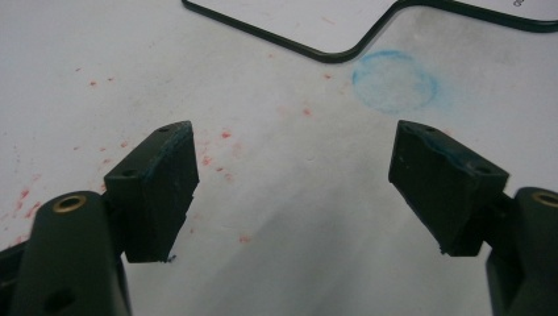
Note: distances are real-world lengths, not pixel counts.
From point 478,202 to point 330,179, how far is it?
0.223 feet

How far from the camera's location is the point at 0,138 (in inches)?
6.92

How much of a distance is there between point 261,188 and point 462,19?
0.168 meters

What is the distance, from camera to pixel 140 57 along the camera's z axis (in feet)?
0.661

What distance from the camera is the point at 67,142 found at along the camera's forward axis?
16.7 centimetres

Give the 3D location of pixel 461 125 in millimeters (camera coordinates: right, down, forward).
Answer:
(90, -16, 141)

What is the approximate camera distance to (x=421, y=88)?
156 mm

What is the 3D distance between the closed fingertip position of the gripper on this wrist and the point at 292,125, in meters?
0.048

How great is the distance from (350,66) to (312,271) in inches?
4.68

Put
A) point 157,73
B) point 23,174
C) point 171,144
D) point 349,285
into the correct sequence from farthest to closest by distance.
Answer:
1. point 157,73
2. point 23,174
3. point 349,285
4. point 171,144

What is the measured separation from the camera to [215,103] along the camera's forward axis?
0.554 feet

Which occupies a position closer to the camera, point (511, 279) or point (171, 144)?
point (511, 279)

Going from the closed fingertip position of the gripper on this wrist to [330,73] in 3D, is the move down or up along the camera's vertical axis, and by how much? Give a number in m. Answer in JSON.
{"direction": "up", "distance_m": 0.046}

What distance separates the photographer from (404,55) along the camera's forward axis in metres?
0.170

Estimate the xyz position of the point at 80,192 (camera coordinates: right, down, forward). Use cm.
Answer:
(-5.4, 0.9, 7.7)

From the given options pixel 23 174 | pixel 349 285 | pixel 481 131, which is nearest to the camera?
pixel 349 285

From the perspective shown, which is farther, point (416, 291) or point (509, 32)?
point (509, 32)

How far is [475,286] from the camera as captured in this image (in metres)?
0.105

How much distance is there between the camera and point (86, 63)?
206mm

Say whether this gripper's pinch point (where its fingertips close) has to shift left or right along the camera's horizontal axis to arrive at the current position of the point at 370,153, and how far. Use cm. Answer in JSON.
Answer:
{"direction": "right", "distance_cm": 4.0}

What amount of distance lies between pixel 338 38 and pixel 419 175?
12.1 cm

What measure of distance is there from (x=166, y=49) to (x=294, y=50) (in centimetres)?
9.2

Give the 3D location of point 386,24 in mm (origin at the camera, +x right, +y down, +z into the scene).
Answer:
(70, -88, 186)

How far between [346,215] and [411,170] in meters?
0.040

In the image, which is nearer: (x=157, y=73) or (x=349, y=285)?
(x=349, y=285)

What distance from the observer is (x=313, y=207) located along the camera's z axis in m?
0.129

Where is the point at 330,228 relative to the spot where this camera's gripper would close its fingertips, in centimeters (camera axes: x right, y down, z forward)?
(1.8, 3.5, 1.5)
